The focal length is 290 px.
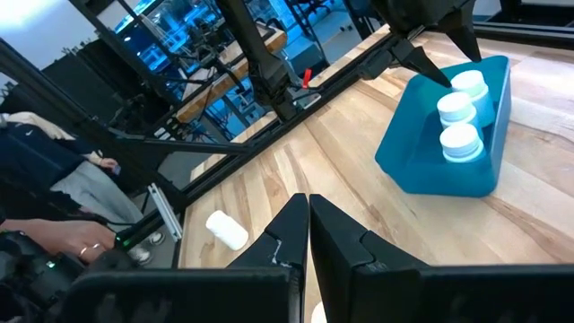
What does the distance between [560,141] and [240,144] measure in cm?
58.5

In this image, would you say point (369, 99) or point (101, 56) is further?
point (101, 56)

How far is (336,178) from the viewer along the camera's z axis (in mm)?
493

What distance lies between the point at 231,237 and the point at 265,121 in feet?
1.33

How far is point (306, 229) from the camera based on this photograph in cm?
7.7

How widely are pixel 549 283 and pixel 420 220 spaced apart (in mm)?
348

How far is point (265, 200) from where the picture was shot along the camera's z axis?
22.55 inches

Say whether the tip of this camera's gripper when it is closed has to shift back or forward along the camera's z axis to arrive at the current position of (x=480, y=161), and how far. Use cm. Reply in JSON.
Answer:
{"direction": "forward", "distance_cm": 17.9}

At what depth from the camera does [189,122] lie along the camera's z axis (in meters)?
1.74

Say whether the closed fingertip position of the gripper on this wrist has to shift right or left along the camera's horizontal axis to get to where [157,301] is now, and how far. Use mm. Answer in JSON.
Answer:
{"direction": "left", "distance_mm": 26}

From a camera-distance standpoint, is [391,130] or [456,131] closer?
[456,131]

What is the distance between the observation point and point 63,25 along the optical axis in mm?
3405

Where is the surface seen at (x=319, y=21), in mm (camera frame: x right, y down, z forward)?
(494, -1978, 4146)

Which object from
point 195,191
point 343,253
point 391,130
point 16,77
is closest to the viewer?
point 343,253

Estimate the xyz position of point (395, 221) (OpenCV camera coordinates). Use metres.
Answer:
(0.140, 0.078, 0.370)

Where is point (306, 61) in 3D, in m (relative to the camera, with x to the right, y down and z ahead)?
(0.171, -0.796, 2.361)

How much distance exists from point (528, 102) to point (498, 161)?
0.400 feet

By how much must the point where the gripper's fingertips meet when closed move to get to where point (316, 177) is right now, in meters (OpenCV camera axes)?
(0.046, 0.013, 0.422)

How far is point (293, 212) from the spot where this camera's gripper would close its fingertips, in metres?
0.02

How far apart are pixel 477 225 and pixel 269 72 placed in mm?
470

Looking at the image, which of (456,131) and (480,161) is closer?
(480,161)

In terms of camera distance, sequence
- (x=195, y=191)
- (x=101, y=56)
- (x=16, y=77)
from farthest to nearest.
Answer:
(x=101, y=56), (x=195, y=191), (x=16, y=77)

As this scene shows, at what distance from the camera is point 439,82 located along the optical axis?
1.198ft

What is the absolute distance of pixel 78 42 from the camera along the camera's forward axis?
3.50 meters

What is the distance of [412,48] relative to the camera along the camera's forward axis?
1.100 ft

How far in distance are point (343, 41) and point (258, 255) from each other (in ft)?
12.27

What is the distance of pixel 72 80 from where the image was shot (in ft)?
10.61
